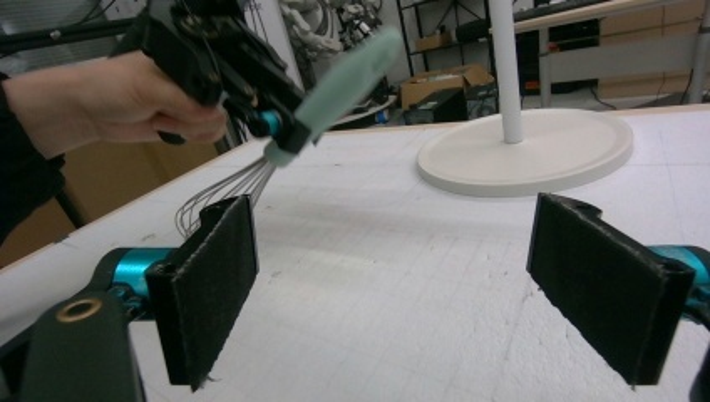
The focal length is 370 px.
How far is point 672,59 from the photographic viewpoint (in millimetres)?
1612

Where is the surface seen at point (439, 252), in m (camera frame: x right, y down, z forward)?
(0.063, 0.038, 0.269)

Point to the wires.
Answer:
(221, 195)

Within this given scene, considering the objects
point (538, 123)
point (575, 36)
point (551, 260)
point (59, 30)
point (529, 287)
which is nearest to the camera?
point (551, 260)

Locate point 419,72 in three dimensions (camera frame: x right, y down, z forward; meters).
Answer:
(0.637, -1.252, 3.564)

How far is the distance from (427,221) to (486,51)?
3365mm

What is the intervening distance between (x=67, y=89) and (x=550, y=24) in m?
1.56

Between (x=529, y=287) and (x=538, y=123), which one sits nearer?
(x=529, y=287)

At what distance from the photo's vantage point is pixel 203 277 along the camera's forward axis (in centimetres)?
7.3

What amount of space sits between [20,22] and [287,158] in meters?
2.65

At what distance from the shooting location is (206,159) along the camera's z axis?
214.0 cm

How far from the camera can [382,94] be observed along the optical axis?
3.29 meters

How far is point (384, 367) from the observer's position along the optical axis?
0.19 meters

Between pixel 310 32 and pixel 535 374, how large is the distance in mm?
3109

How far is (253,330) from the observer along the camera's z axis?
0.804 feet

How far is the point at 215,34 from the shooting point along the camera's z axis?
24.8 centimetres

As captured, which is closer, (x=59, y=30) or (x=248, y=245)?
(x=248, y=245)

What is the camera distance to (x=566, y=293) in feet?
0.28
